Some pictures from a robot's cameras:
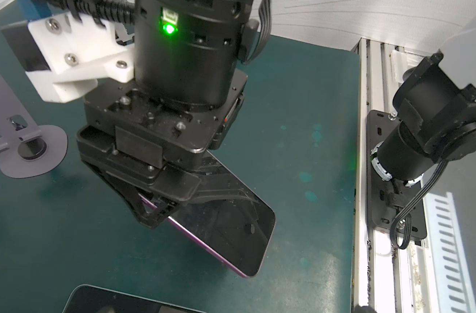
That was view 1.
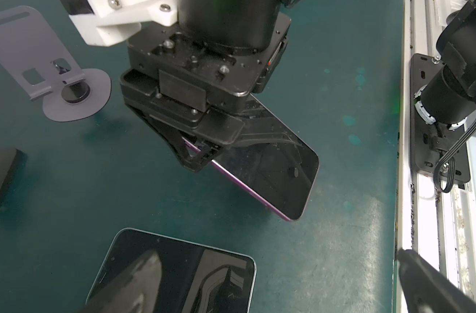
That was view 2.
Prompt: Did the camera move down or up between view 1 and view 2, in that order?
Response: Down

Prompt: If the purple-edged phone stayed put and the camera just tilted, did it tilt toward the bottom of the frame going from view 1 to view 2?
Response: Yes

